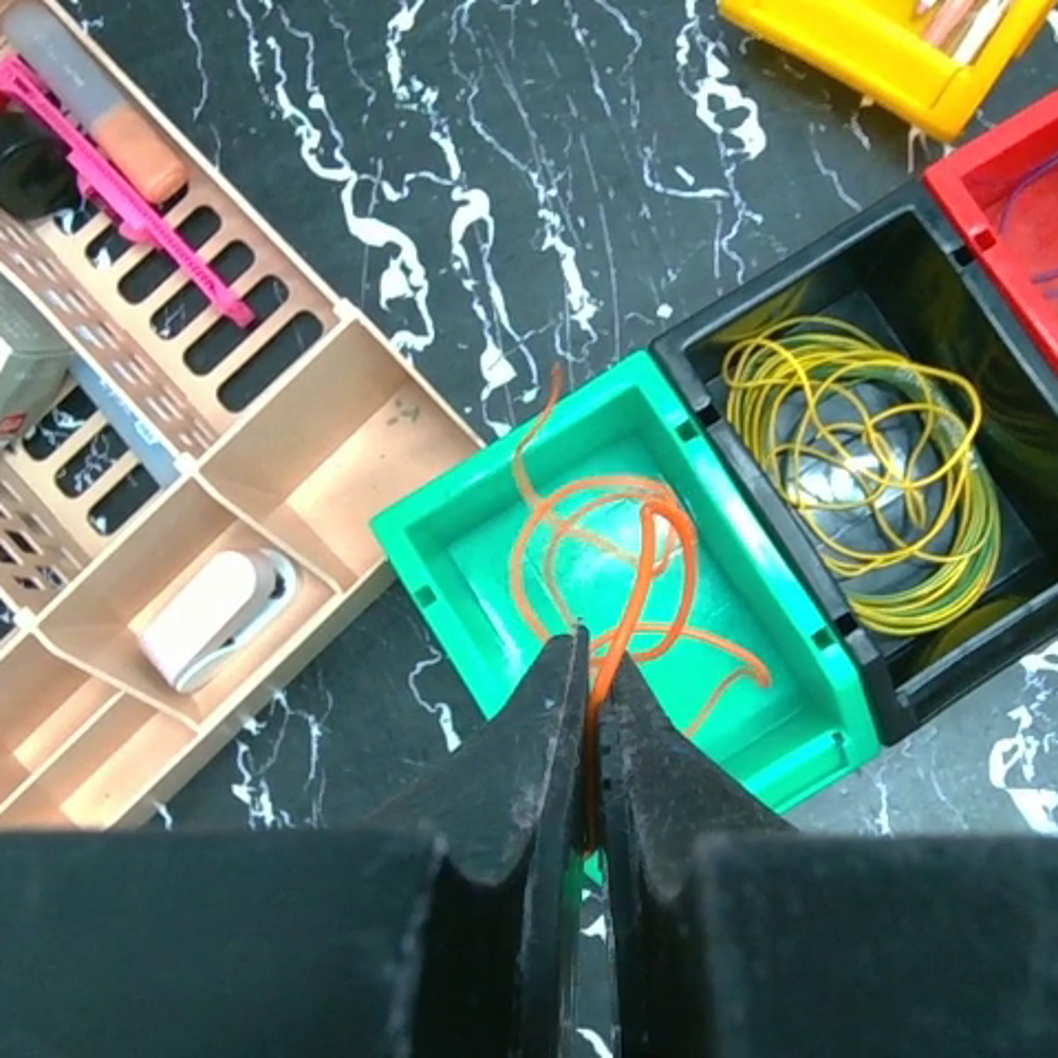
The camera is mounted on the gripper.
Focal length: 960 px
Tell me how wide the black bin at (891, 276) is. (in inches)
4.6 in
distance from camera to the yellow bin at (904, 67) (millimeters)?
397 mm
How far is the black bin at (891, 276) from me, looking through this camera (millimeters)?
394 mm
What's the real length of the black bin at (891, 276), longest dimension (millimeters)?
179 mm
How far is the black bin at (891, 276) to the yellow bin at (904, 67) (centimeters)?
8.9 cm
